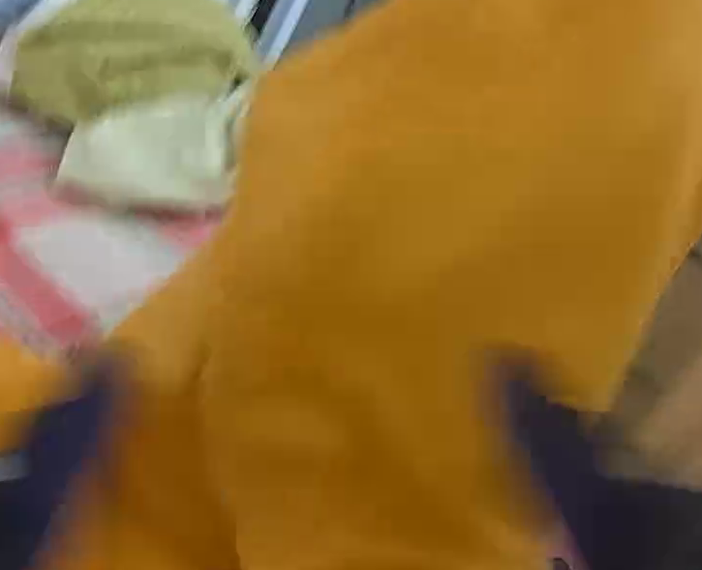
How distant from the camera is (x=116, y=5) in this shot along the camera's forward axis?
0.511 m

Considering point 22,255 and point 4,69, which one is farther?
point 4,69

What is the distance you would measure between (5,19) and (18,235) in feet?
0.831

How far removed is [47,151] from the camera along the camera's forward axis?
0.430m

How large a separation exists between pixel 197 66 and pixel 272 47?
1.631 feet

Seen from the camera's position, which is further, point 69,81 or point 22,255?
point 69,81

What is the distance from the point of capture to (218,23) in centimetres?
60.4

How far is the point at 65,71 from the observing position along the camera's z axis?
45.1cm

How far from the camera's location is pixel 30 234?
0.346 m

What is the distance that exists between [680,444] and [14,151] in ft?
4.775

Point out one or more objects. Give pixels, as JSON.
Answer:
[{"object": "yellow garment", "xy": [456, 211]}]

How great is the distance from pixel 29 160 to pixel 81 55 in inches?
4.78

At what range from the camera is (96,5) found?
49.2 centimetres

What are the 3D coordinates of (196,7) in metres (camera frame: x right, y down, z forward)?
(-0.168, -0.302, 0.588)

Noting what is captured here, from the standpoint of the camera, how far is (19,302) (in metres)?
0.298

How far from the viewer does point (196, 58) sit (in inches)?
22.54

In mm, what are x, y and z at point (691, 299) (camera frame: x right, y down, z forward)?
(793, 58, 1233)
